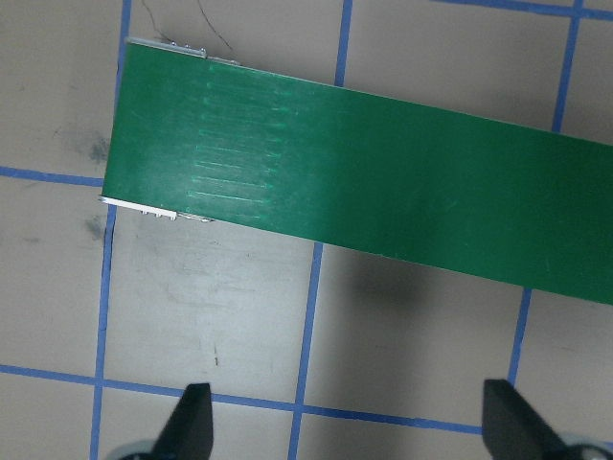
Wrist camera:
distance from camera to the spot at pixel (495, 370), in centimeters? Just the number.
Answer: 51.8
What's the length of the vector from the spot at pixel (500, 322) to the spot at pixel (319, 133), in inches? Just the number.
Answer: 11.9
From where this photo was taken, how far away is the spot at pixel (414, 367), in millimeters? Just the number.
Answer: 520
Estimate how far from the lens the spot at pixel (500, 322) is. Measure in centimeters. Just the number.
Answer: 51.2
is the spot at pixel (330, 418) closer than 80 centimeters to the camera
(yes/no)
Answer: yes
